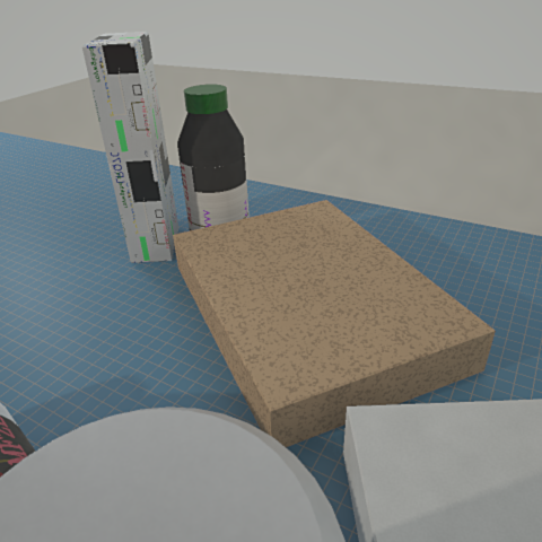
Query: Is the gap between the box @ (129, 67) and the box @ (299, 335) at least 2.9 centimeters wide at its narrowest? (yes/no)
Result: No.
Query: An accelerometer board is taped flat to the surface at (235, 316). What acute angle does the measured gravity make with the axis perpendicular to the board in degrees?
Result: 0
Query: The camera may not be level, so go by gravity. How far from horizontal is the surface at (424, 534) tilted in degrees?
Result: 0
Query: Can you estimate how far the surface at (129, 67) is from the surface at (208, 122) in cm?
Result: 6.2
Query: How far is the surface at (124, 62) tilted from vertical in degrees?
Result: 0
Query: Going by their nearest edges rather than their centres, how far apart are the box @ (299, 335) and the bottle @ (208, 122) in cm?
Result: 0.7
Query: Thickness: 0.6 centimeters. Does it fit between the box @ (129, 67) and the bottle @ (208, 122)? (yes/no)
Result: Yes.
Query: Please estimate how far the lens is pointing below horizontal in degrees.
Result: 33
